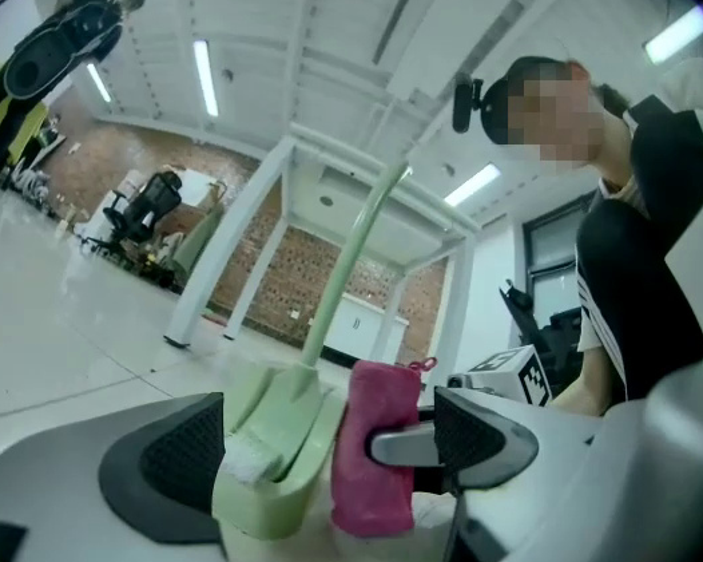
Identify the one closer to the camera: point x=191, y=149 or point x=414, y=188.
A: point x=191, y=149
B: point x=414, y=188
B

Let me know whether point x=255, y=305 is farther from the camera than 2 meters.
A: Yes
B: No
A

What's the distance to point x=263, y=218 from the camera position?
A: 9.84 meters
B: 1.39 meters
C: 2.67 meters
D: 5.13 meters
C

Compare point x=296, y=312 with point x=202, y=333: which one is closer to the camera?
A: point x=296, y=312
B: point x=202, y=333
B

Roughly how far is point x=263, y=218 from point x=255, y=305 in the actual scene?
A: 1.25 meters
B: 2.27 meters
A

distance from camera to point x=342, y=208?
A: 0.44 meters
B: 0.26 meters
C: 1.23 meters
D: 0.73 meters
D

